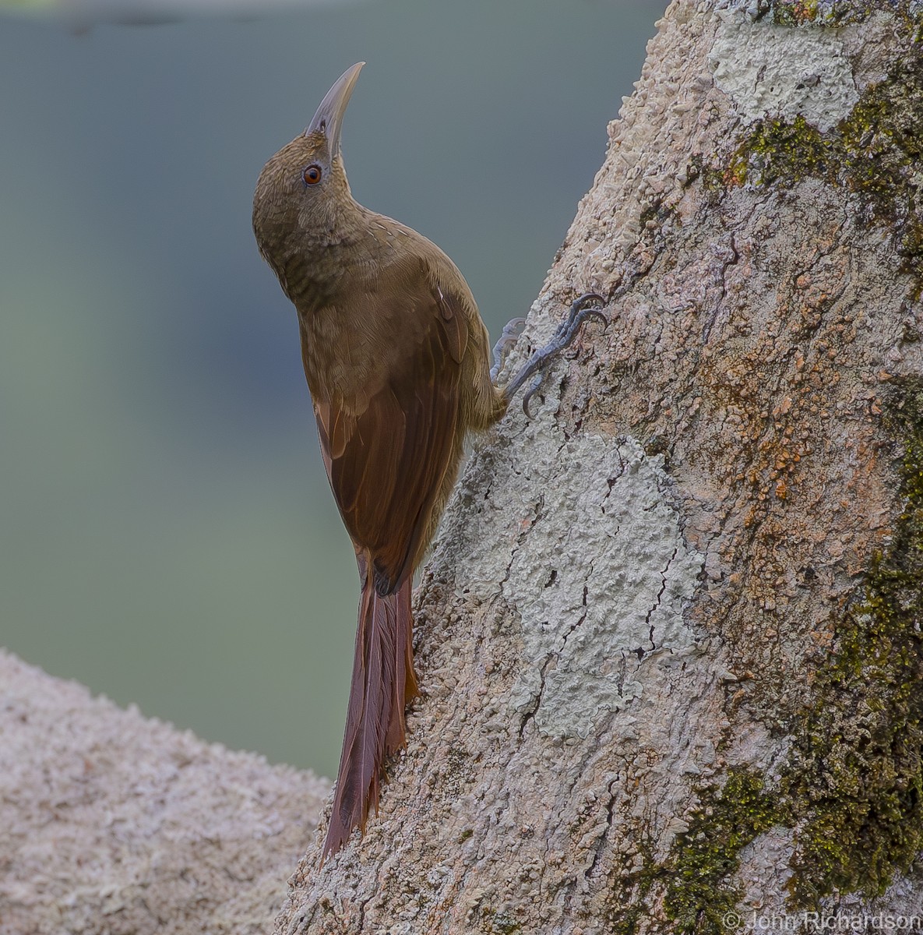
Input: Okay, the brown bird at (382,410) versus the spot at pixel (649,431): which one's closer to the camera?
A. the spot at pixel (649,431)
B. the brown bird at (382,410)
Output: A.
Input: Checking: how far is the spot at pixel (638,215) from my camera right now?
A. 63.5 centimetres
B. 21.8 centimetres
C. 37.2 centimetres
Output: C.
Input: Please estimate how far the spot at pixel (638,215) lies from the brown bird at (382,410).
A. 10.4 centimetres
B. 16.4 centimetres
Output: A.
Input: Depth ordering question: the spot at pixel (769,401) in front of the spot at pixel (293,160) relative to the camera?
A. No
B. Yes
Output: B.
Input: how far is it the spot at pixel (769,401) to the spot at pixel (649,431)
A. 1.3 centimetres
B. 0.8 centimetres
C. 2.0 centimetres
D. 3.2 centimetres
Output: D.
